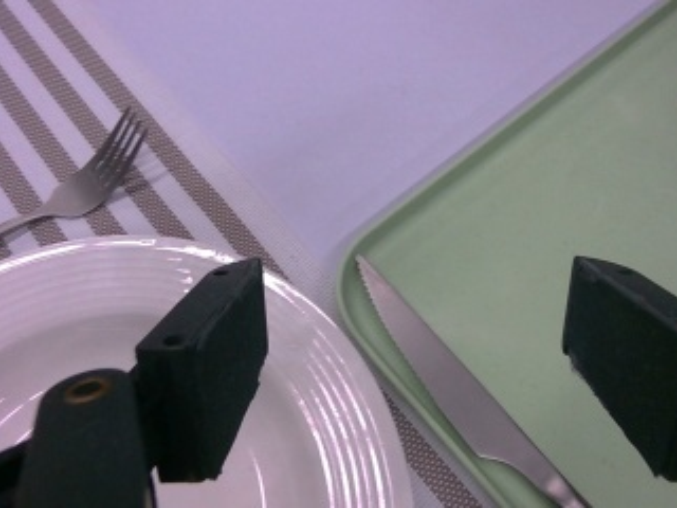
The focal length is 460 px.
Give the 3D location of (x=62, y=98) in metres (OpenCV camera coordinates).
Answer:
(-0.153, -0.086, 0.268)

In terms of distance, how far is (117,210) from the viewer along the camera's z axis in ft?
0.780

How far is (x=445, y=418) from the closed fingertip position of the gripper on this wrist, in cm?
9.9

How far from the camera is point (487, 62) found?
27.1 centimetres

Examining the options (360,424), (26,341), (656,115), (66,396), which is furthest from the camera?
(656,115)

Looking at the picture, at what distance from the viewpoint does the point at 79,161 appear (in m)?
0.250

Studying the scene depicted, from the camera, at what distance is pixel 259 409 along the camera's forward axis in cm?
18.0

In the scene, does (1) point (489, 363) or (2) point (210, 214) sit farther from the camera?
(2) point (210, 214)

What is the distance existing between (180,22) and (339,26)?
0.097m

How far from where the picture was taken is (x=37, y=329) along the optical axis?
186mm

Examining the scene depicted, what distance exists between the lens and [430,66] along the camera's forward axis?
271 mm

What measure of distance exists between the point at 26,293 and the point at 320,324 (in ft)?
0.373

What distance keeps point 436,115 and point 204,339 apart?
219mm

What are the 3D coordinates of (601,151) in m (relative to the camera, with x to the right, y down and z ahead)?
(0.144, -0.056, 0.238)

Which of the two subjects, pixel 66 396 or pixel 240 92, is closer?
pixel 66 396

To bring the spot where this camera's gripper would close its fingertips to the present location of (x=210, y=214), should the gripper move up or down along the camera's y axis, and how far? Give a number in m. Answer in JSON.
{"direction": "up", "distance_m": 0.027}

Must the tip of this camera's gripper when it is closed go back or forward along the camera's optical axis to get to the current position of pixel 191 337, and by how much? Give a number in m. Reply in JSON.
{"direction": "back", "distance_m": 0.041}

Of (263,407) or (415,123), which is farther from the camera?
(415,123)

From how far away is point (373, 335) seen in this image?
20.2cm

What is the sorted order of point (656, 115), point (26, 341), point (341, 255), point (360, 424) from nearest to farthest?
point (360, 424)
point (26, 341)
point (341, 255)
point (656, 115)

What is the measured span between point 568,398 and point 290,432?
11.7cm

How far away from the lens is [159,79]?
10.69 inches

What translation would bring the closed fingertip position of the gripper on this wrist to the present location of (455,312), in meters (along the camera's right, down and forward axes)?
(0.034, 0.019, 0.094)

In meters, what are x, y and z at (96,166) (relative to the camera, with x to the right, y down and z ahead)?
(-0.123, -0.045, 0.246)

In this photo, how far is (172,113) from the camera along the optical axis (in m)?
0.262

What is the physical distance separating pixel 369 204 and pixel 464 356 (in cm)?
8.9

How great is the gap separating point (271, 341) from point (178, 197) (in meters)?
0.104
